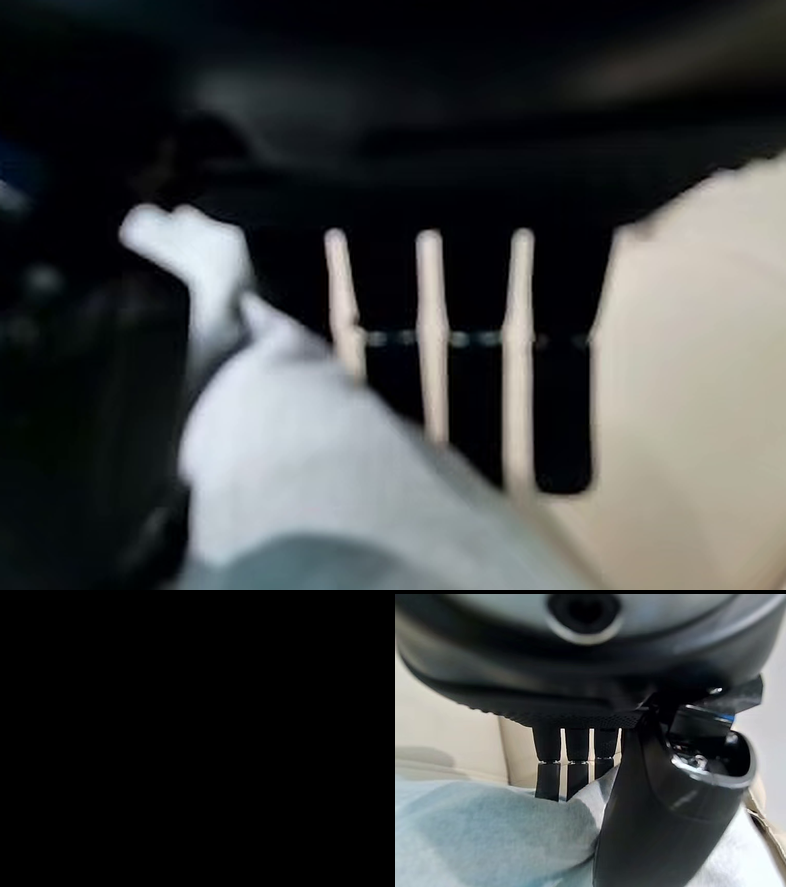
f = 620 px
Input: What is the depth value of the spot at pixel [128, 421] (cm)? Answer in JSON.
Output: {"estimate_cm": 8.4}
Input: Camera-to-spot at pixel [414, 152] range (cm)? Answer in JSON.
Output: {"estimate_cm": 6.3}
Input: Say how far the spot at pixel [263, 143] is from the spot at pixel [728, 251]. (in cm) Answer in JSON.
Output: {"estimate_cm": 36.4}
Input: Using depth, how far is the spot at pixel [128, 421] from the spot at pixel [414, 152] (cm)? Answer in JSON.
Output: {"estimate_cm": 5.2}
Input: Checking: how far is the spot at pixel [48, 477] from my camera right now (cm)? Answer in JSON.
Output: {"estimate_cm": 7.8}
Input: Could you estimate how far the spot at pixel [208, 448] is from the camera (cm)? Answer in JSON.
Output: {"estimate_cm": 13.2}
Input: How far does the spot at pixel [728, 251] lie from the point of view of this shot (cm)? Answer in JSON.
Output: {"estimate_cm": 35.9}
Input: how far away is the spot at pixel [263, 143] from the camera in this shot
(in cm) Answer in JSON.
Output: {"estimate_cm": 6.5}
